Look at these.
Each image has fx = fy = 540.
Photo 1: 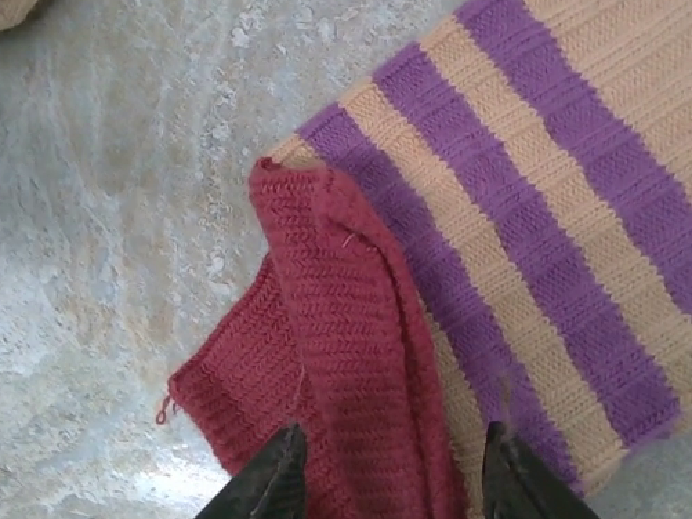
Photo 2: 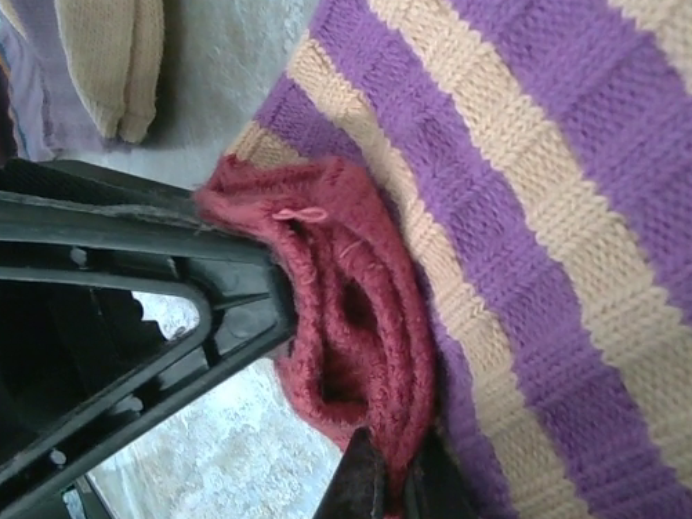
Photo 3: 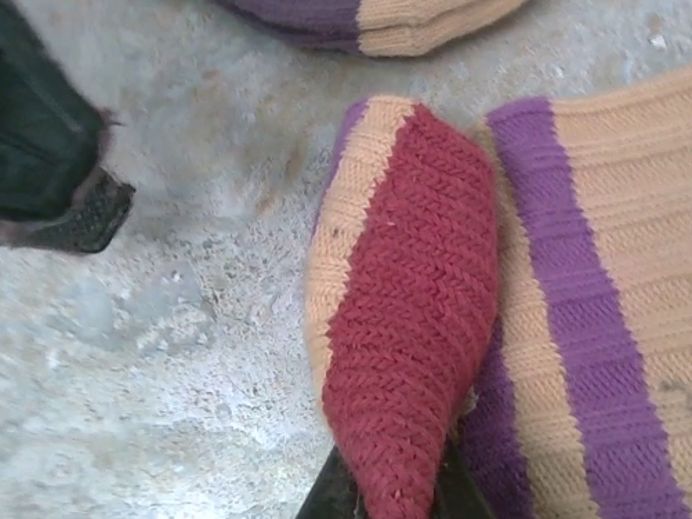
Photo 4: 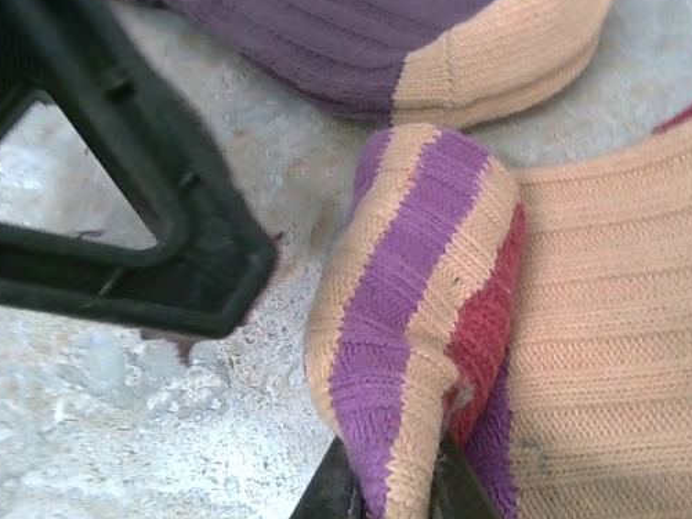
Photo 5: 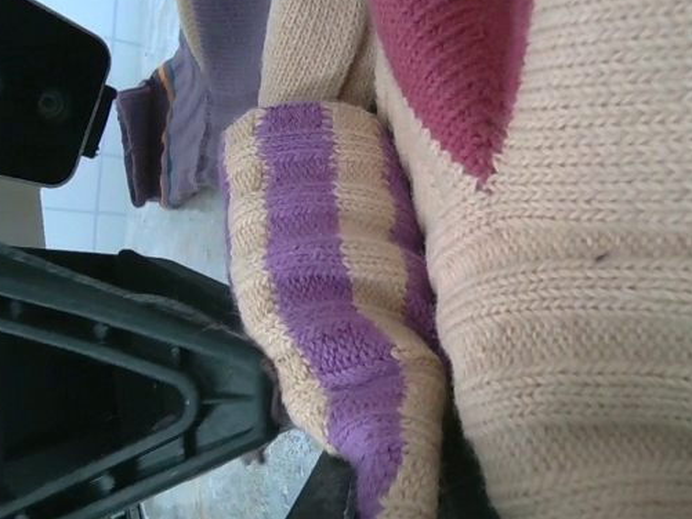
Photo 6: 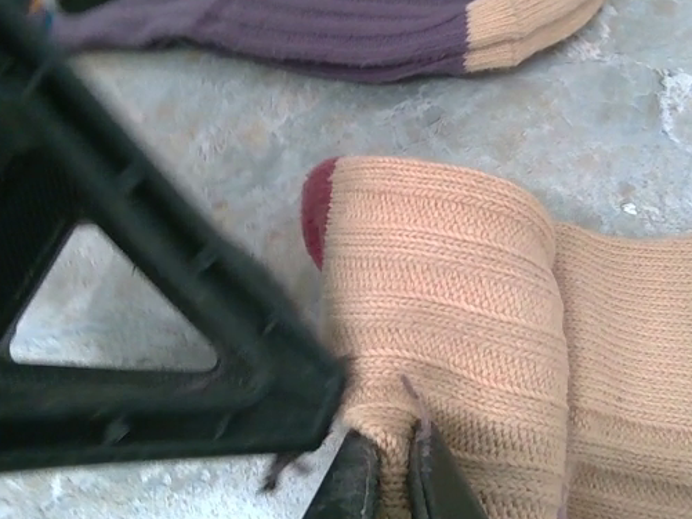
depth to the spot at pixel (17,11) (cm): 6.4
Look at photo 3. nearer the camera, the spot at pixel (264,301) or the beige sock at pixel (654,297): beige sock at pixel (654,297)
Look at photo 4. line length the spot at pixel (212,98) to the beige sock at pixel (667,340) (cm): 15.4
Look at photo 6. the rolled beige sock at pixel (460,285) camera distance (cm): 9.6
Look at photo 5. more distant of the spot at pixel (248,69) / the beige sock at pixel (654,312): spot at pixel (248,69)
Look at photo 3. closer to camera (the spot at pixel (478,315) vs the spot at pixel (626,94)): spot at pixel (478,315)
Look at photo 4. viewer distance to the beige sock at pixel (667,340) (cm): 9.4
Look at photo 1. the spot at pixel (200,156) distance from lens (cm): 14.2
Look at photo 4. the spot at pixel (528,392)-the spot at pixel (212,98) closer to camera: spot at pixel (528,392)
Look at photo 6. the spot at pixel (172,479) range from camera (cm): 14.1
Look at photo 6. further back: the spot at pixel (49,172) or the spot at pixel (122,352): spot at pixel (122,352)
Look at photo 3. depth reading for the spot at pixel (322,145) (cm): 14.1
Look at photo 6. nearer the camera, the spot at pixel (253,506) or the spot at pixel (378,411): spot at pixel (378,411)
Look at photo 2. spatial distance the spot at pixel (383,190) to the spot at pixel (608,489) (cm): 5.5
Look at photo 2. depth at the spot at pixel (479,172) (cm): 7.5
